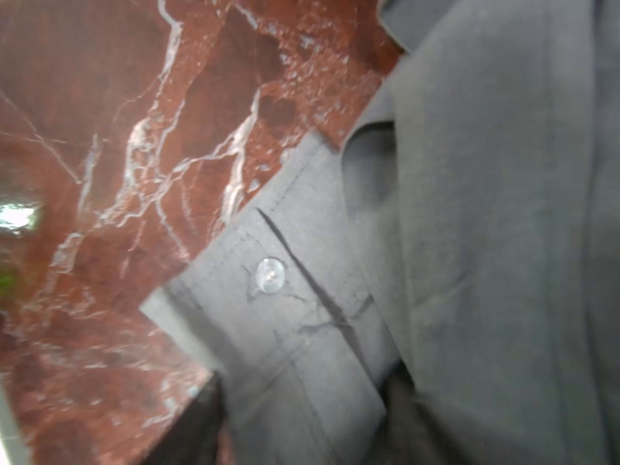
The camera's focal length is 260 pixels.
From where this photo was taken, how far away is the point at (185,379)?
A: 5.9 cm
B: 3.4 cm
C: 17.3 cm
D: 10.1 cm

D: 10.1 cm

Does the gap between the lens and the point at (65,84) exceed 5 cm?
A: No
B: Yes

B: Yes

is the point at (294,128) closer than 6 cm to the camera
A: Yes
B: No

B: No

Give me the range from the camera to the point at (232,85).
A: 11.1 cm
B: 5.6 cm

A: 11.1 cm

